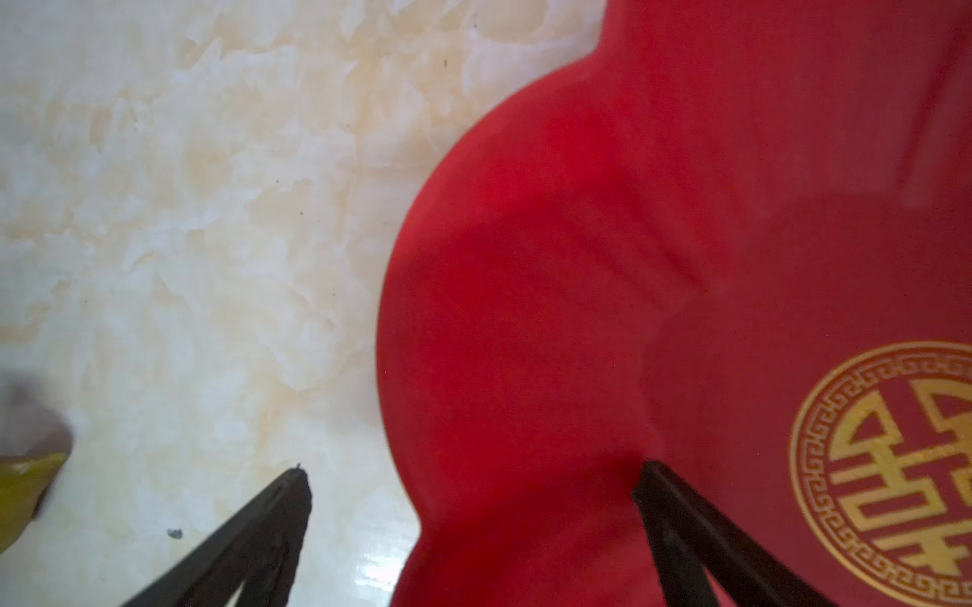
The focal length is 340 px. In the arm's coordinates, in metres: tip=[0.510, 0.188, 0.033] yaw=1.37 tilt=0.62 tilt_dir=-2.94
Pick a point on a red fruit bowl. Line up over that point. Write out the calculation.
Red fruit bowl: at (578, 262)
Spot straight below the gripper: (487, 466)
Gap right in the image ≈ 0.029 m
Gap up in the image ≈ 0.060 m
Image right, in the arm's axes = (cos(yaw), sin(yaw)) = (cos(1.37), sin(1.37)) = (0.199, 0.980)
Image up, in the arm's axes = (-sin(yaw), cos(yaw)) = (-0.980, 0.199)
Move = gap right × image right + gap up × image up = 0.029 × (0.199, 0.980) + 0.060 × (-0.980, 0.199) = (-0.053, 0.040) m
Target = tip + move = (0.510, 0.188) + (-0.053, 0.040) = (0.457, 0.228) m
Length of the move = √((-0.053)² + 0.040²) = 0.066 m
Lined up to begin with (within 0.02 m)? 0.066 ≥ 0.02, so no
